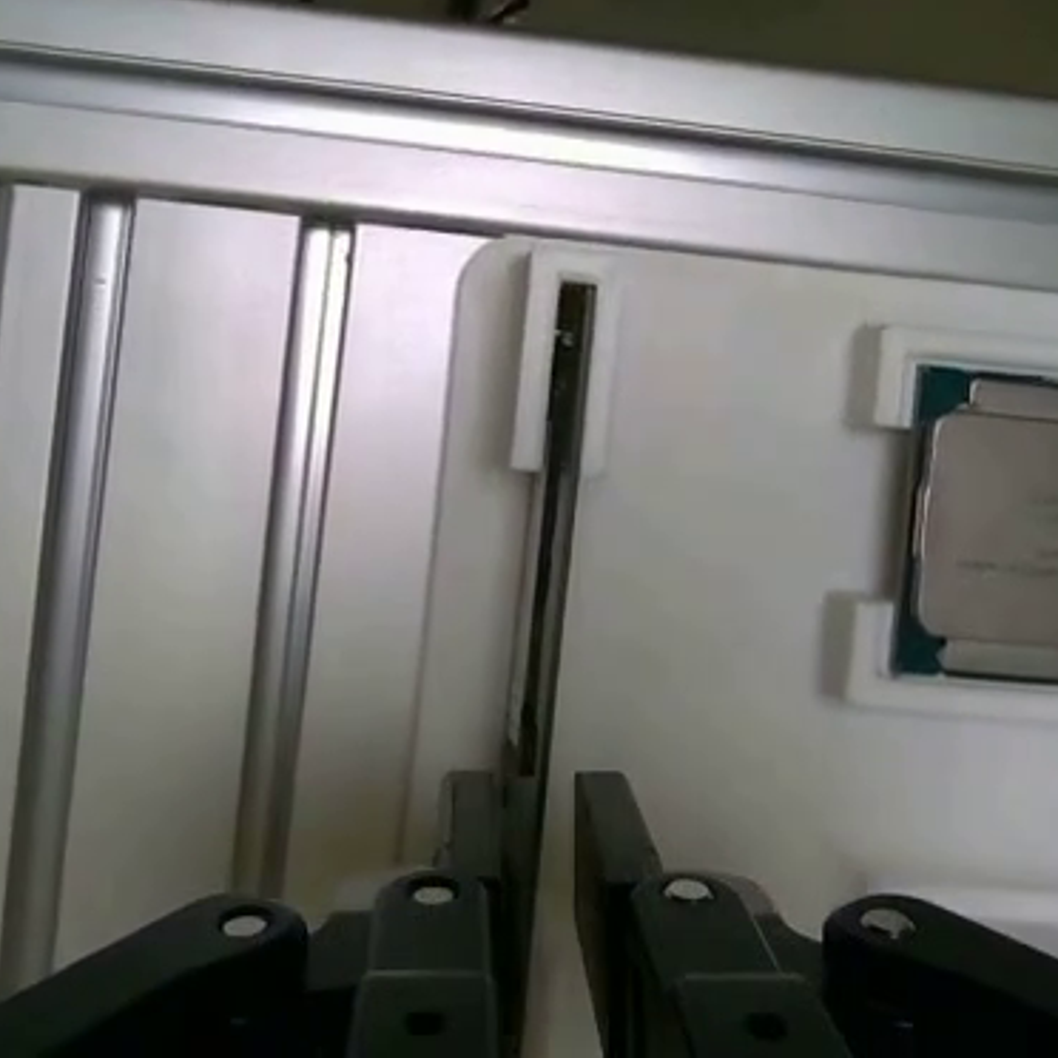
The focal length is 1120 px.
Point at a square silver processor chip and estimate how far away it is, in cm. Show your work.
Location: (1042, 524)
Edges: (1026, 671), (1054, 419)
Size in pixels = sqrt((1054 - 1026)**2 + (671 - 419)**2) = 254 px
Real size ~ 4.2 cm
Distance from the camera = focal length * real size / size in pixels = 1120 * 4.2 / 254 = 18.5 cm
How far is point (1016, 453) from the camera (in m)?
0.184
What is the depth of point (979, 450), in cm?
18.4
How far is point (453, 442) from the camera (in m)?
0.198
